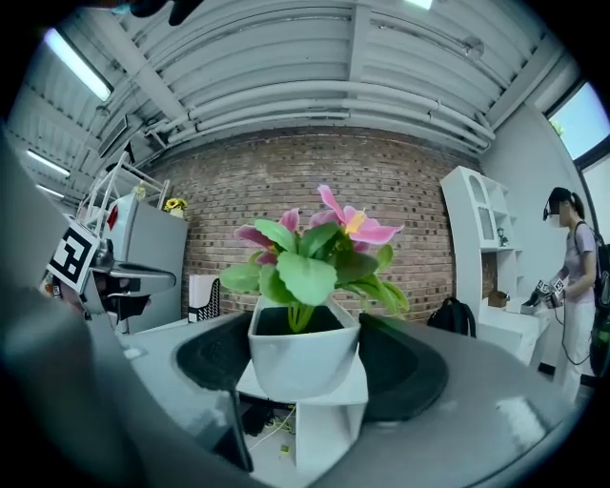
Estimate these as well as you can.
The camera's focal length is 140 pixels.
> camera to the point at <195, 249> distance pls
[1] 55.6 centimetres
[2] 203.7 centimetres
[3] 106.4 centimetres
[3] 106.4 centimetres
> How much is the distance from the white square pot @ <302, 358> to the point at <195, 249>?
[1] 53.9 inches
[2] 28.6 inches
[1] 53.9 inches
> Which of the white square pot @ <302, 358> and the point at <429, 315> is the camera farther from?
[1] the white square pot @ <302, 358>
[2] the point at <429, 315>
[2] the point at <429, 315>
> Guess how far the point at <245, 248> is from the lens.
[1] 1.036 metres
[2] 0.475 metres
[1] 1.036 metres
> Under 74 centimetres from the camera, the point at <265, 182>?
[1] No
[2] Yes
[1] No
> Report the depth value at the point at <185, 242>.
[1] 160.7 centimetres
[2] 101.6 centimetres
[2] 101.6 centimetres
